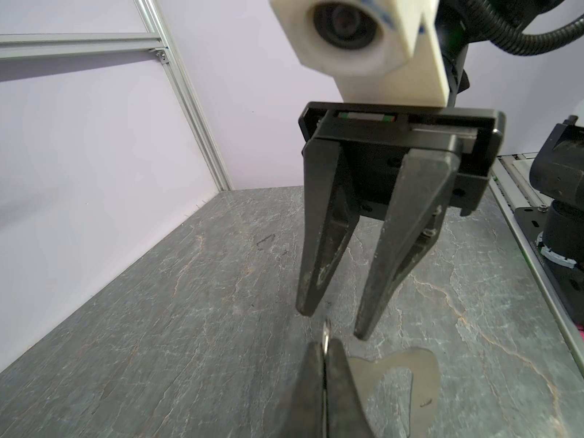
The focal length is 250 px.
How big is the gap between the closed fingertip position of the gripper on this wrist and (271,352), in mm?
229

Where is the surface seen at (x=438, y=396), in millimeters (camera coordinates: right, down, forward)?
(132, 149, 209)

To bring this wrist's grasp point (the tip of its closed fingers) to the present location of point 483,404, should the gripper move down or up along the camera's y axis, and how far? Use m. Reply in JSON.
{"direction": "down", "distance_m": 0.098}

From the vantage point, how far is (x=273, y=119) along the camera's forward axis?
666mm

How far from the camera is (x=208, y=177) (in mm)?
816

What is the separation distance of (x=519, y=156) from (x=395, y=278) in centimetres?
61.6

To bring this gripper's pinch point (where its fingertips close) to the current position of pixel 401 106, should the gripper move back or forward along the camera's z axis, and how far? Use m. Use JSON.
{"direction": "forward", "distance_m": 0.022}

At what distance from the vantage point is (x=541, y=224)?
31.5cm

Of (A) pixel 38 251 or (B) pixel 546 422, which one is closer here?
(B) pixel 546 422

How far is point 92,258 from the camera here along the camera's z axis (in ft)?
1.793

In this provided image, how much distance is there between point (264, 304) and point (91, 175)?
0.462 meters

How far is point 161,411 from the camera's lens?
0.284 meters

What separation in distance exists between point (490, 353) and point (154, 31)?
87.7 centimetres

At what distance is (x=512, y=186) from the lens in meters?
0.415

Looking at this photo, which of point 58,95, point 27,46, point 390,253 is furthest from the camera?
point 58,95

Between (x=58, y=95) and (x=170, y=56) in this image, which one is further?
(x=170, y=56)

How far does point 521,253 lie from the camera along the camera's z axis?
0.973 feet

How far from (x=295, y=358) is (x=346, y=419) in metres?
0.244

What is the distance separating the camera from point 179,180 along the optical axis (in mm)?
726

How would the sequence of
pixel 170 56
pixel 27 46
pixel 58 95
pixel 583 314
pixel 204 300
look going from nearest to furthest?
pixel 583 314 → pixel 204 300 → pixel 27 46 → pixel 58 95 → pixel 170 56

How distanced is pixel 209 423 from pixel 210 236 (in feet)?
1.203

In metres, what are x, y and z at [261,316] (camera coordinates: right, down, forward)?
(-0.039, 0.125, 0.346)

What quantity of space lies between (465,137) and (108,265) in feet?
2.181

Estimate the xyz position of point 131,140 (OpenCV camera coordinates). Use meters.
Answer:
(-0.370, -0.172, 0.621)

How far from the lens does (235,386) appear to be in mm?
279

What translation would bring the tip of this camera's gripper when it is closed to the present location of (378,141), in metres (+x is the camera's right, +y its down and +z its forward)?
(0.031, -0.084, 0.017)

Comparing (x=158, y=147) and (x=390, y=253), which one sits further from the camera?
(x=158, y=147)
